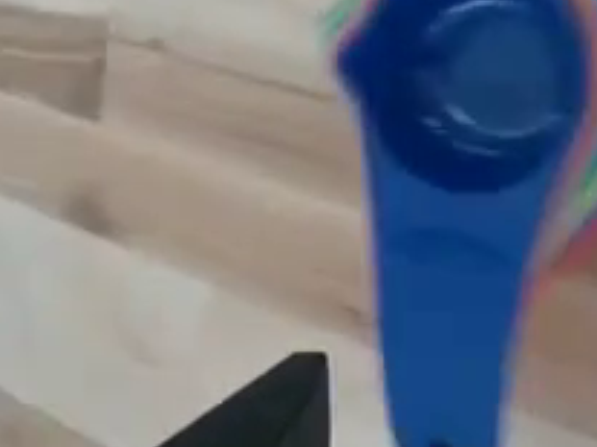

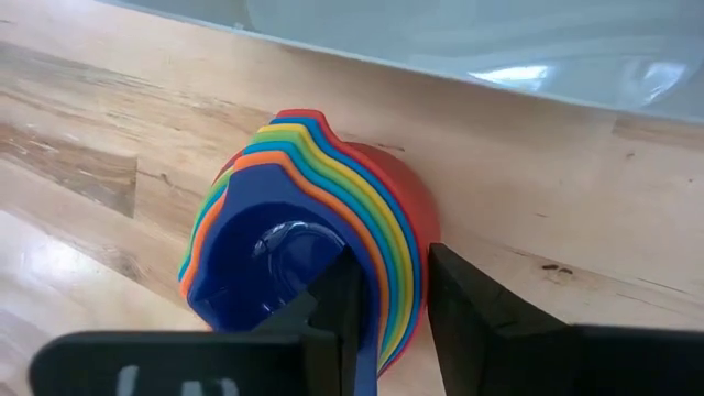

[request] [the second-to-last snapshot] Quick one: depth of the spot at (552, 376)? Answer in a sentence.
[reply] The camera sees the spot at (552, 376) at a depth of 27.0 centimeters.
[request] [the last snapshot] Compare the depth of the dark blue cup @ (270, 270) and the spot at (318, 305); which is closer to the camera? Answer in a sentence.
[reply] The nearer to the camera, of the dark blue cup @ (270, 270) and the spot at (318, 305), is the spot at (318, 305).
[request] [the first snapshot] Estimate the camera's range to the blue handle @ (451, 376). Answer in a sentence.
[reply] The camera is separated from the blue handle @ (451, 376) by 21.0 centimeters.
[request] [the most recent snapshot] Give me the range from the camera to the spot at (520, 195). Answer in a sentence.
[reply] Relative to the camera, the spot at (520, 195) sits at a depth of 13.8 centimeters.
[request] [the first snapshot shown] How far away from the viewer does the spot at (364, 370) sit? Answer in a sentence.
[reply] The z-distance from the camera to the spot at (364, 370) is 31.2 centimeters.
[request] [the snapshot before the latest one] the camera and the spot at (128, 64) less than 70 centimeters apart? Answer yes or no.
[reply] yes
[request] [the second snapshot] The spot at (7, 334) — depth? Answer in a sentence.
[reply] The distance between the lens and the spot at (7, 334) is 33.2 centimeters.
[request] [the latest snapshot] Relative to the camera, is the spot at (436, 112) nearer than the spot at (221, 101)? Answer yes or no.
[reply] yes
